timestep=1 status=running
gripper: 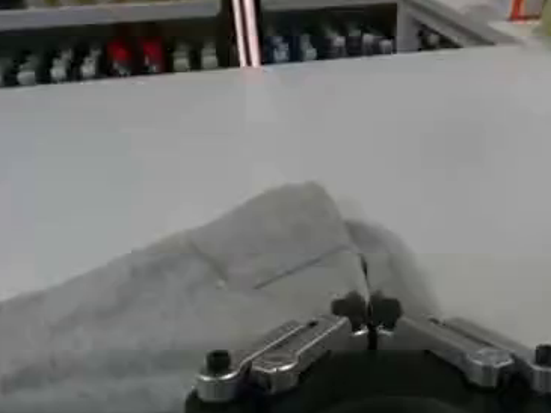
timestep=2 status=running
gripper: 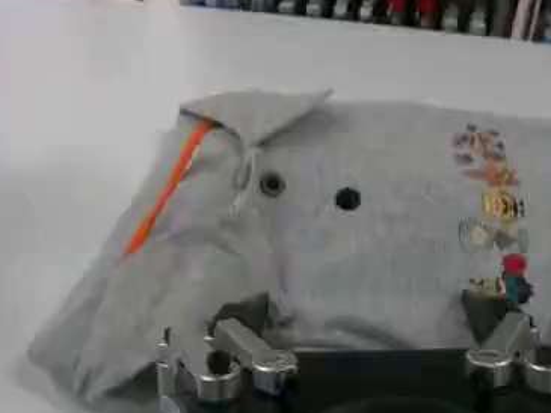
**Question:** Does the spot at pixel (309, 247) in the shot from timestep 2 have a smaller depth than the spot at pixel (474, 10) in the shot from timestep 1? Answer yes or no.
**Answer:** yes

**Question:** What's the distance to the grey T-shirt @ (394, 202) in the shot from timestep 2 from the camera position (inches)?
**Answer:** ~10.8 in

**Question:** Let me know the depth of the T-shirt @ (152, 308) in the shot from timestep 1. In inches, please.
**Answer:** ~10.3 in

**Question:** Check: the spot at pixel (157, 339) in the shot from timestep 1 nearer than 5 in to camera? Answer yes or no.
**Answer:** no

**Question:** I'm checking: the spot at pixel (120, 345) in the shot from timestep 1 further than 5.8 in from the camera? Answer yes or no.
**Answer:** yes

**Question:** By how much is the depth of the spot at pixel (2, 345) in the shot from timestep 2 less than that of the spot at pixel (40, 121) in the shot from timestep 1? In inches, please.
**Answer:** 10.0 in

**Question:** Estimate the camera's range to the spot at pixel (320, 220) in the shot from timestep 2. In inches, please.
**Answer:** ~10.5 in

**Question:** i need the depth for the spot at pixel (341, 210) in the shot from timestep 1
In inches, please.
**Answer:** ~13.0 in

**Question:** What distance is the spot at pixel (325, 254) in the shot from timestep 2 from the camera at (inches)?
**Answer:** ~9.7 in

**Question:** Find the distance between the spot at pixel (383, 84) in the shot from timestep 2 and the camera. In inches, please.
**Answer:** ~16.7 in

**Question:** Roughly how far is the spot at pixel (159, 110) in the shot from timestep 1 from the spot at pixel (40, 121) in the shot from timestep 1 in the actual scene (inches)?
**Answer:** ~4.1 in

